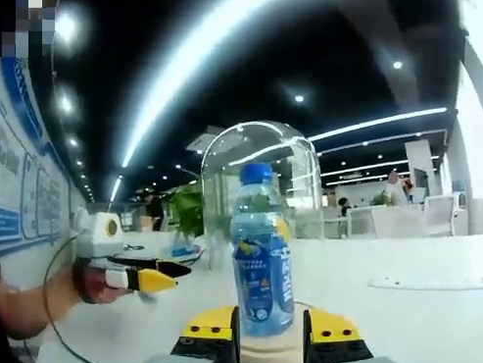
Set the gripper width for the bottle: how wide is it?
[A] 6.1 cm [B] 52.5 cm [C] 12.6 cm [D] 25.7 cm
[A]
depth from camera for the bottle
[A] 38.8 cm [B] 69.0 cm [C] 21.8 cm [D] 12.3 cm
[C]
